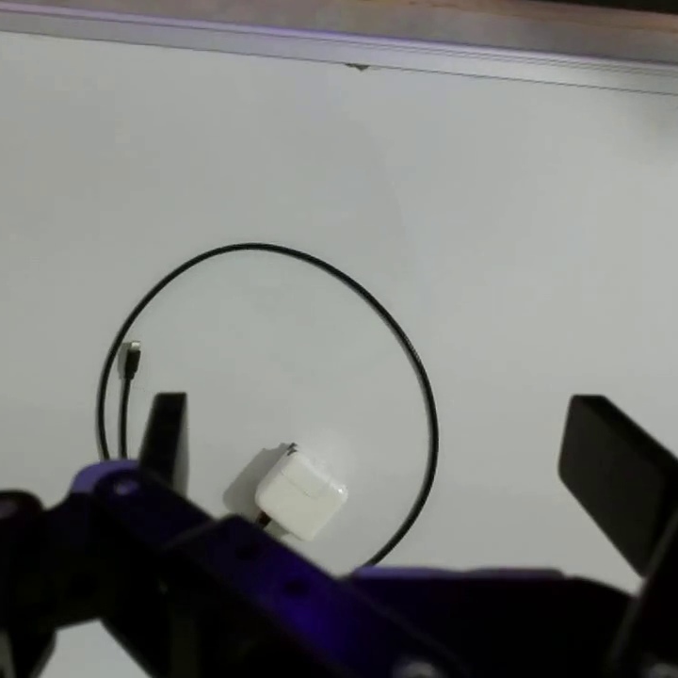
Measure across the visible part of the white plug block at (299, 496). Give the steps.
True size ≈ 4.8 cm
Edge pixels: (269, 470), (329, 522)
Apparent size = √((329 - 269)² + (522 - 470)²) = 79 px
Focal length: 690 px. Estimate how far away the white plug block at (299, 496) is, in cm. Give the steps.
Depth = focal length · true size / apparent size = 690 · 4.8 / 79 = 41.9 cm
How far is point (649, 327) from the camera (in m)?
0.422
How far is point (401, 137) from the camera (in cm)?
42.1
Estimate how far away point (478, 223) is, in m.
0.424
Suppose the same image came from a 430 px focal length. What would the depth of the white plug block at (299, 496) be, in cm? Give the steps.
Depth = focal length · true size / apparent size = 430 · 4.8 / 79 = 26.1 cm
